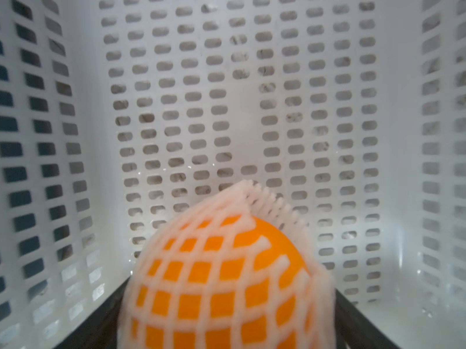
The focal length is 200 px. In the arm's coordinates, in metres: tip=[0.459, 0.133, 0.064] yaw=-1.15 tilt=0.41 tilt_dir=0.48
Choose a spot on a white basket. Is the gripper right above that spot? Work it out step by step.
White basket: pixel (120, 106)
Where the gripper would land: (228, 249)
Gap right in the image: about -0.071 m
Gap up in the image: about 0.089 m
Image right, in the arm's axes = (cos(yaw), sin(yaw)) = (cos(-1.15), sin(-1.15)) = (0.408, -0.913)
Image up, in the arm's axes = (-sin(yaw), cos(yaw)) = (0.913, 0.408)
Move = gap right * image right + gap up * image up = -0.071 * (0.408, -0.913) + 0.089 * (0.913, 0.408) = (0.052, 0.101) m
New position = tip + move = (0.459, 0.133) + (0.052, 0.101) = (0.511, 0.234) m
Length of the move = sqrt(0.052^2 + 0.101^2) = 0.114 m
Lined up (within 0.02 m)? 0.114 >= 0.02, so no
